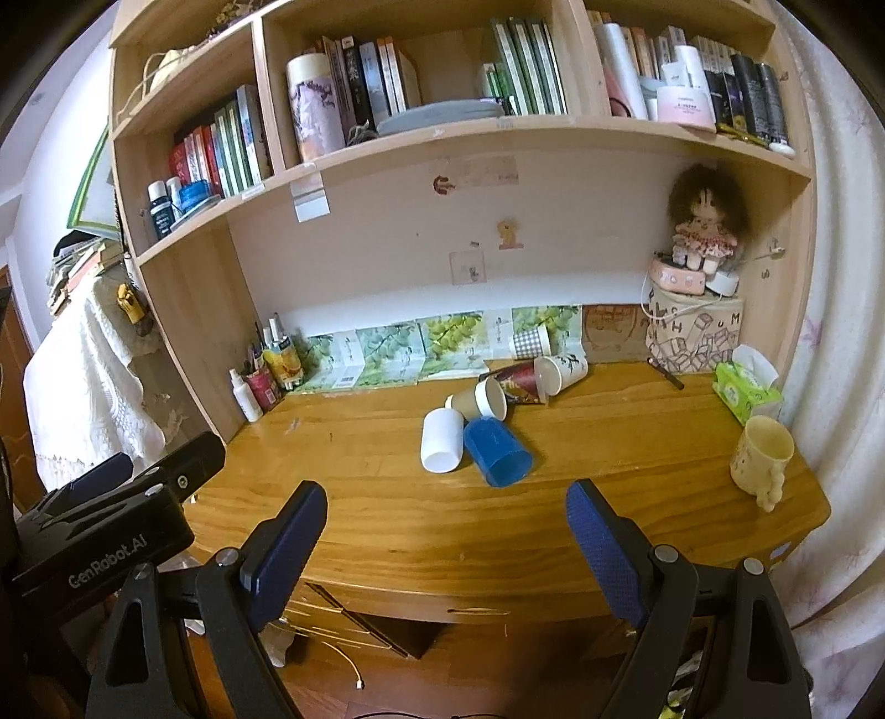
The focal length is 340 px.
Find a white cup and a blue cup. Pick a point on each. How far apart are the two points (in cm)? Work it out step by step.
White cup: pixel (443, 425), depth: about 51.4 cm
Blue cup: pixel (499, 455), depth: about 44.1 cm
Gap across the image: about 8.0 cm
Depth gap = 51.4 - 44.1 = 7.3 cm
Total distance = sqrt(gap across the image^2 + depth gap^2) = sqrt(8.0^2 + 7.3^2) = 10.8 cm
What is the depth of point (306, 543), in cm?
9.3
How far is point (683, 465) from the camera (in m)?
0.418
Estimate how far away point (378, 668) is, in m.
0.791
